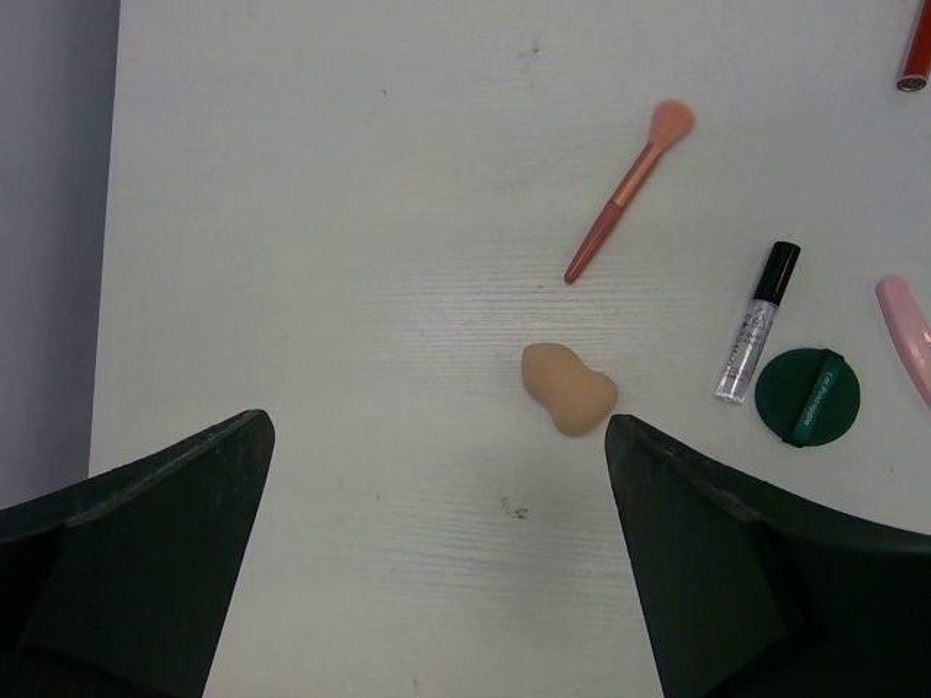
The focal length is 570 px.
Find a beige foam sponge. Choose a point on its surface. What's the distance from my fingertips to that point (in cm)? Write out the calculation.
Where the fingertips would meet: at (438, 423), depth ~ 14.9 cm
Beige foam sponge: at (576, 393), depth ~ 29.1 cm
Ahead = object depth - fingertip depth = 29.1 - 14.9 = 14.2 cm
Right of the fingertips ~ 6.6 cm
Down from the fingertips ~ 0.1 cm
Distance = sqrt(ahead**2 + right**2 + down**2) = sqrt(14.2**2 + 6.6**2 + 0.1**2) = 15.7 cm
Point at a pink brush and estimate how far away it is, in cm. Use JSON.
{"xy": [906, 320], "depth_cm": 29.2}
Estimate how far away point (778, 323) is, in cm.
30.6
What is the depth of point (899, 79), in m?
0.299
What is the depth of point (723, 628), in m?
0.085
